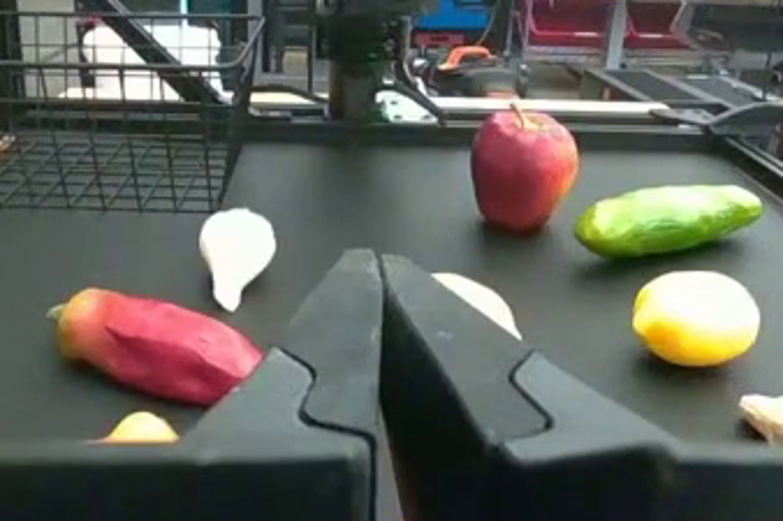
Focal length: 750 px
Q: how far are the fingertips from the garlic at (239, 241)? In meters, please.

0.378 meters

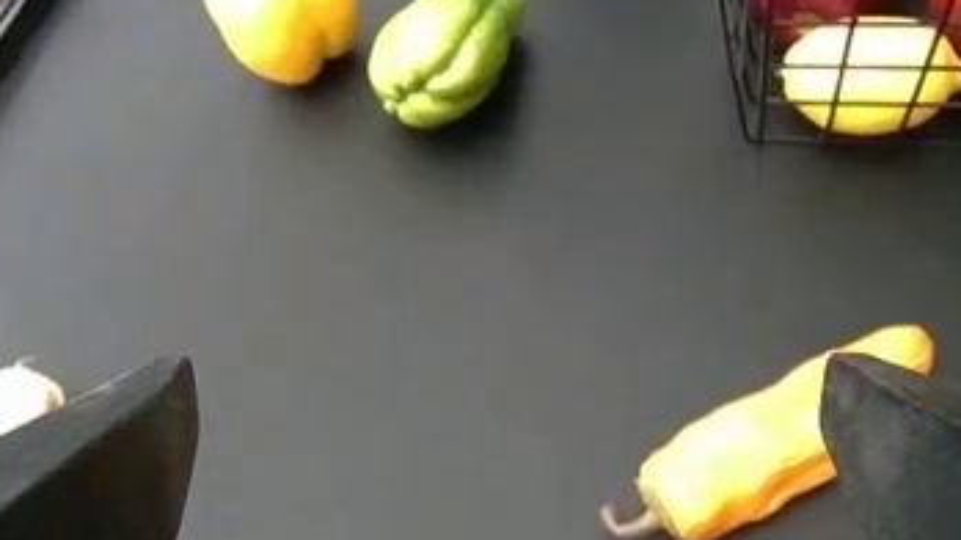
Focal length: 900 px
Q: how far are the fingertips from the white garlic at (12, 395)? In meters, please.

0.347 meters

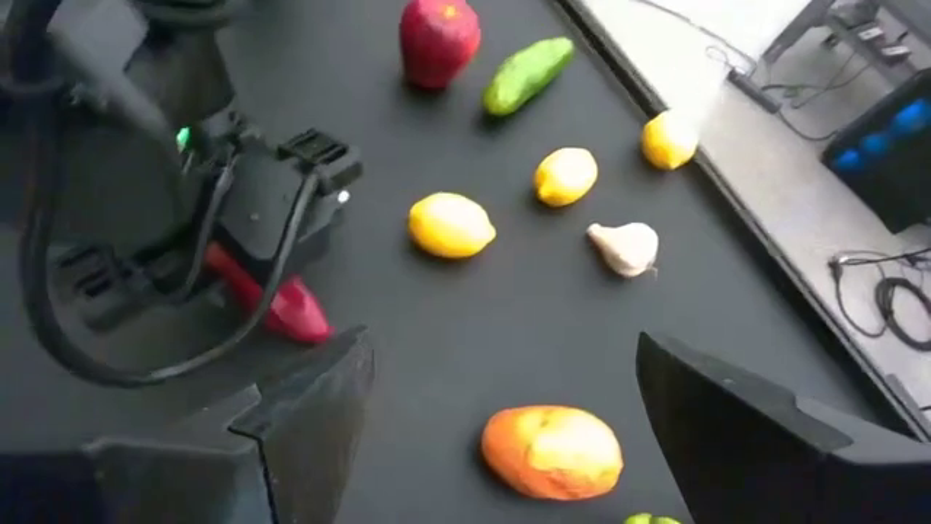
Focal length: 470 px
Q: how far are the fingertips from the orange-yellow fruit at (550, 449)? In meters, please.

0.210 meters

